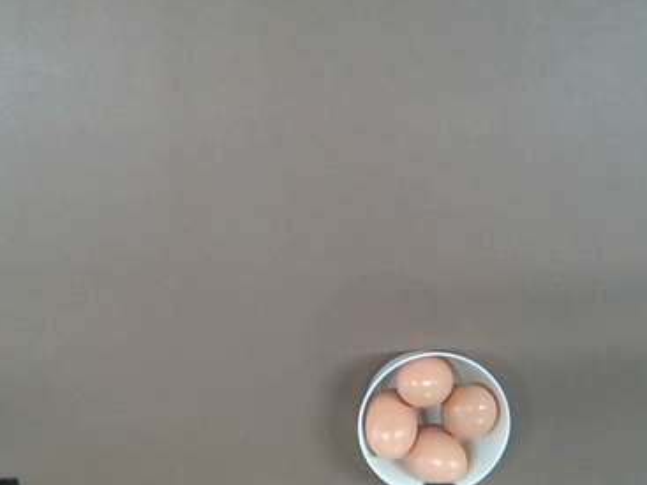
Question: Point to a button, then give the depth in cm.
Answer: I can't spot any button.

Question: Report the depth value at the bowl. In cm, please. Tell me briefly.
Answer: About 54.0 cm.

